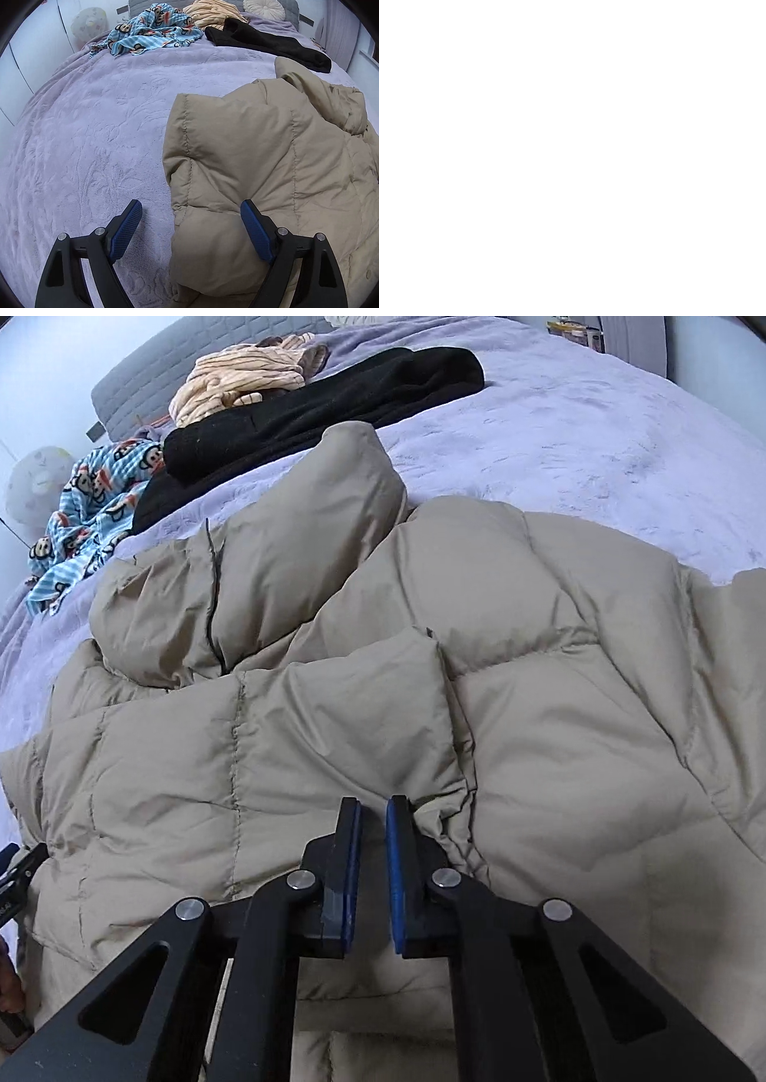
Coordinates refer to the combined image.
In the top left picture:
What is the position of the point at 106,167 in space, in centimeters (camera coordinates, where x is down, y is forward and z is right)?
(0.6, 14.6, -9.4)

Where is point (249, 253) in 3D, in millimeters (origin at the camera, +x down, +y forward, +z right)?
(65, 84, 43)

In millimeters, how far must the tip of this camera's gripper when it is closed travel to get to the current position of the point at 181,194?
20

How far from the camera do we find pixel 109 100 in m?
0.210

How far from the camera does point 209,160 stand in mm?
113

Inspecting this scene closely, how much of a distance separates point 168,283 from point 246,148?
5.04 inches

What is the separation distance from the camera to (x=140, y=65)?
257 mm

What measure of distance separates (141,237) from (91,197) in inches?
2.87

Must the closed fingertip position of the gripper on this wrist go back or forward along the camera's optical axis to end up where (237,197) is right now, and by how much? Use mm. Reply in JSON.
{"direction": "back", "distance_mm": 21}

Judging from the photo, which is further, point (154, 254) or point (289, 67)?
point (289, 67)

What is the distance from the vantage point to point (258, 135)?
10.6 cm

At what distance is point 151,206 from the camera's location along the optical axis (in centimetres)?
12.5

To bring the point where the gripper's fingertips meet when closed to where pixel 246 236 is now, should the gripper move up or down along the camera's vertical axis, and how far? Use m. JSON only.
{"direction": "down", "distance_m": 0.020}

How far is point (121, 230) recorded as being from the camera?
0.244 feet

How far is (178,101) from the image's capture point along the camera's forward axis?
12.3 cm

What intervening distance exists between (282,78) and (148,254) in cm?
27.7

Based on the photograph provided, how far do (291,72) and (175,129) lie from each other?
194 millimetres

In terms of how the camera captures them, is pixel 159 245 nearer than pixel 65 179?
Yes

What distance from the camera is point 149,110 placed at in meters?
0.187

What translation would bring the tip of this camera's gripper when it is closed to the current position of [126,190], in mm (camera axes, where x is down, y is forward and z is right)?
(-7, 3, -63)

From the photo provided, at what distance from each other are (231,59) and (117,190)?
331mm

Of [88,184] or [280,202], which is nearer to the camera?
[280,202]

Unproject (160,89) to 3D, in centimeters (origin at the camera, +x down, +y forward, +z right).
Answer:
(-11.8, 21.2, -4.8)

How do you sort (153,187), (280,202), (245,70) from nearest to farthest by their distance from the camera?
(280,202) → (153,187) → (245,70)

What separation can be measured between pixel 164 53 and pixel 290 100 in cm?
27.8

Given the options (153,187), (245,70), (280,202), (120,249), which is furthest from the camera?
(245,70)

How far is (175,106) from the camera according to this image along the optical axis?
0.399 feet
